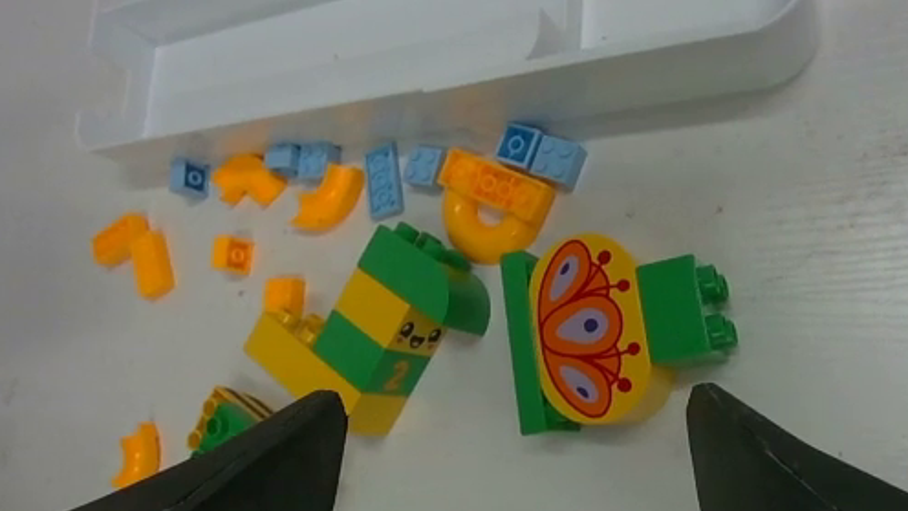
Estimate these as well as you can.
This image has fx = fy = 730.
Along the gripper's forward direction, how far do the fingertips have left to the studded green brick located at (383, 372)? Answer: Approx. 77 millimeters.
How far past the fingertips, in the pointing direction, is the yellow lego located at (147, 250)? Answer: 180 millimeters along the approach axis.
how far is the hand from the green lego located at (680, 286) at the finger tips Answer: 94 millimeters, roughly.
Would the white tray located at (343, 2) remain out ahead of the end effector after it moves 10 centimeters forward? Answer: Yes
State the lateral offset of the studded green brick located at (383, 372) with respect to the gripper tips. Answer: Best guess: 54 millimeters to the left.
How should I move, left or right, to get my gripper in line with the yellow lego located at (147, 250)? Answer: Left for the yellow lego located at (147, 250).
